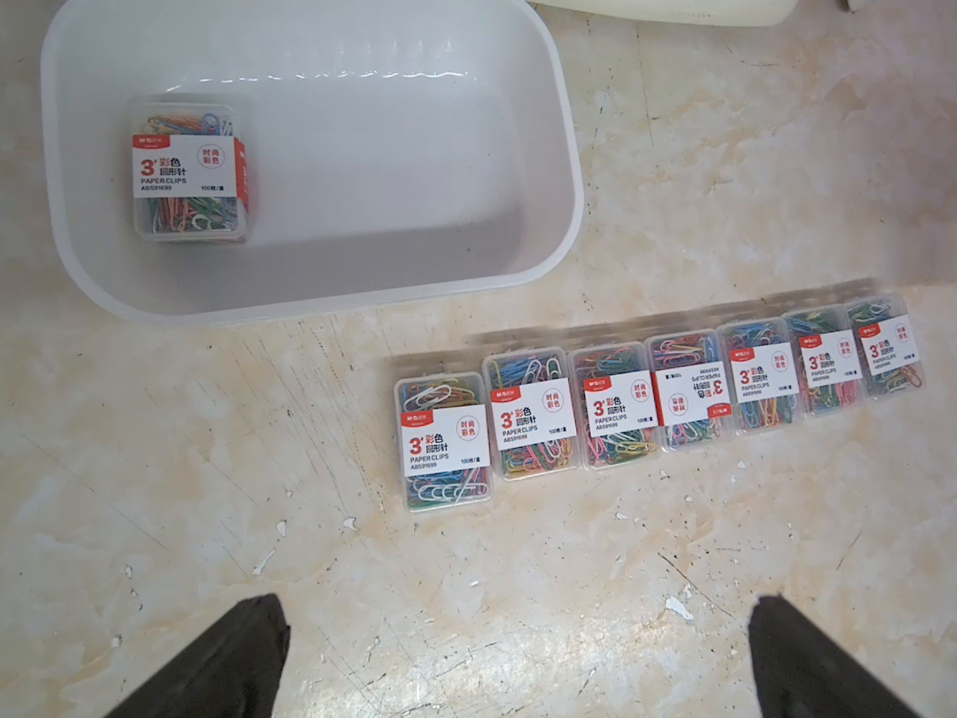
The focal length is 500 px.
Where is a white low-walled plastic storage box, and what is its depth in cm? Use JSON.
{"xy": [392, 80], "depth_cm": 31.6}
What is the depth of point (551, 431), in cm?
28.8
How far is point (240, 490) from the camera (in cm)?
27.3
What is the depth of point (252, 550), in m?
0.271
